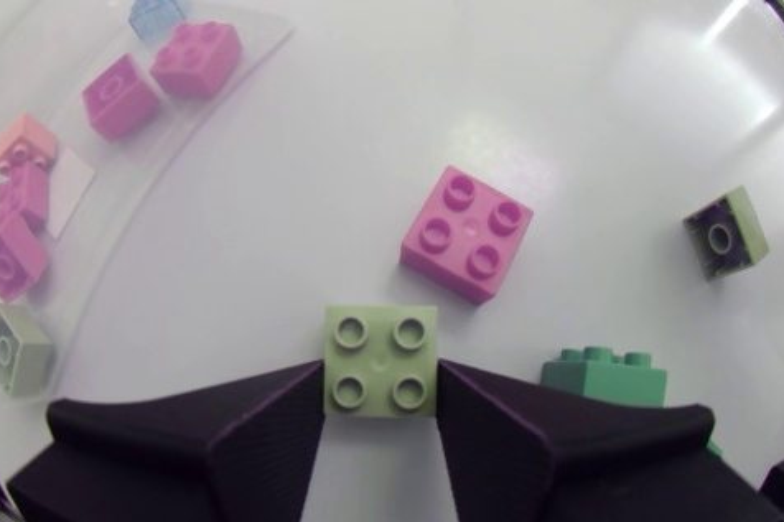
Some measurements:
Suppose the image were accidentally flipped left-to-right. On which side of centre would the pink brick @ column 195, row 60 then be, right or left?
right
To slide the green brick @ column 379, row 336 away from the pink brick @ column 195, row 60, which way should I push it, left or right, from the camera's view?
right
